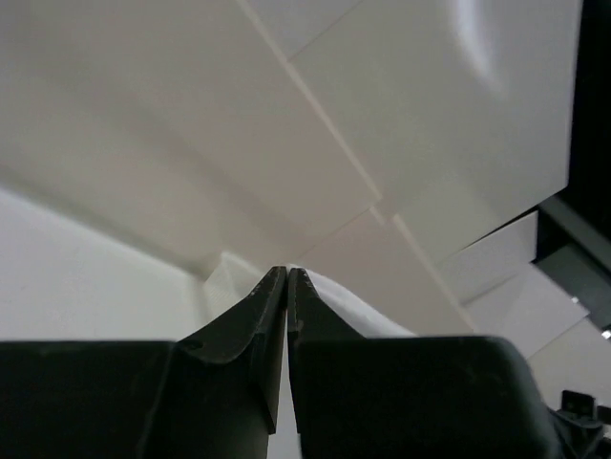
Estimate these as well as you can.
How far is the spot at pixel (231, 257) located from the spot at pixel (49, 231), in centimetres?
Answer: The distance separating the spot at pixel (231, 257) and the spot at pixel (49, 231) is roughly 46.6 centimetres.
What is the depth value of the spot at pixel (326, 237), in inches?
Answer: Along the camera's viewing axis, the spot at pixel (326, 237) is 45.9 inches out.
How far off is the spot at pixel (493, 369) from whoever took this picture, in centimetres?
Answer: The range from the camera to the spot at pixel (493, 369) is 3.2 centimetres.
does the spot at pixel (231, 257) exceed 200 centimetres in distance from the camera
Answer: no
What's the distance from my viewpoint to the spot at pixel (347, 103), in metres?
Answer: The spot at pixel (347, 103) lies at roughly 0.830 metres from the camera.
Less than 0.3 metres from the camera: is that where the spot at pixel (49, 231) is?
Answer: no
